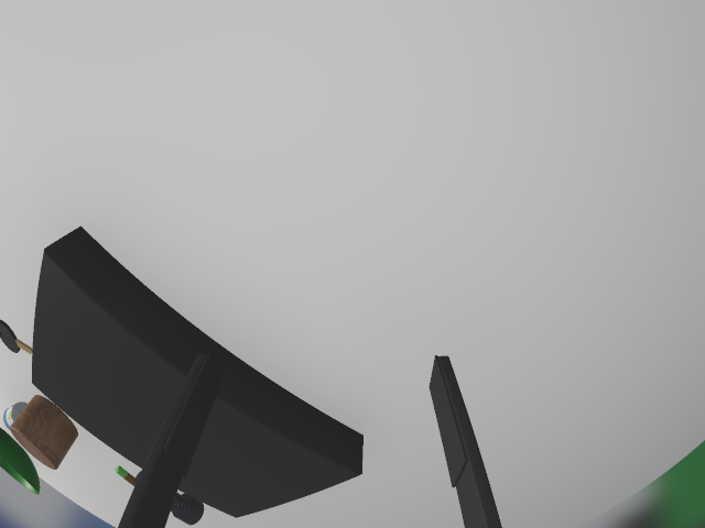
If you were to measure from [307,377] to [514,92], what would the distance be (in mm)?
126

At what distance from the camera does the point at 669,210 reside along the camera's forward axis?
9.0 centimetres

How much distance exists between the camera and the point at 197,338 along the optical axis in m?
0.12

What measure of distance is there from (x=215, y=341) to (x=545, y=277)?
0.416 feet

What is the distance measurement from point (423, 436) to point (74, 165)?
19.3cm

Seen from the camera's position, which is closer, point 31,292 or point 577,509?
point 31,292

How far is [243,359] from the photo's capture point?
0.425ft

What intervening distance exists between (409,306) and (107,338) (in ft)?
0.36

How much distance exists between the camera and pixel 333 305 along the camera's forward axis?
115mm

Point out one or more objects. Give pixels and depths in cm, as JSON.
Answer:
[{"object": "key", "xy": [12, 339], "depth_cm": 14.3}, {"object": "bowl", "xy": [23, 460], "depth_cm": 24.5}, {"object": "bolt", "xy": [185, 507], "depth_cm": 19.4}, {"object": "box", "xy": [140, 370], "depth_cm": 10.6}, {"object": "cylinder", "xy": [44, 431], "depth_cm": 15.5}]

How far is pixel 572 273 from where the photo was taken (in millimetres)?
105

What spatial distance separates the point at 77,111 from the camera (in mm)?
85

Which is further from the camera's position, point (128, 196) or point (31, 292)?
point (31, 292)

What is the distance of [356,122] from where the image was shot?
0.289 ft

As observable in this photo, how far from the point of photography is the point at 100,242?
0.357 feet

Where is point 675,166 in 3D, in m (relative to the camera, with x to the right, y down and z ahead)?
(0.121, -0.037, 0.082)

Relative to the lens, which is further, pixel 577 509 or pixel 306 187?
pixel 577 509

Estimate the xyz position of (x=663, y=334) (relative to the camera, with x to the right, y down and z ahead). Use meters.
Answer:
(0.156, 0.036, 0.117)
